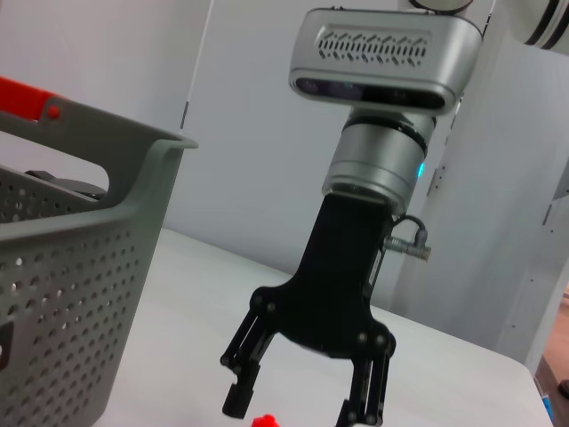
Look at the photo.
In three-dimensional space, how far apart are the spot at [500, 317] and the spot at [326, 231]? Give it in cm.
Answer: Approx. 65 centimetres
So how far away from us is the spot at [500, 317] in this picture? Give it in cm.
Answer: Approx. 87 centimetres
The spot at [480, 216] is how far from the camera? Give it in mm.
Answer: Approx. 793 millimetres
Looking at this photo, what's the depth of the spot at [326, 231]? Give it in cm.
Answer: Approx. 32 centimetres
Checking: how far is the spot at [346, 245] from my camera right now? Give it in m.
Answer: Approx. 0.32 metres
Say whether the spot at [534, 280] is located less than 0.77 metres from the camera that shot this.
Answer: Nope
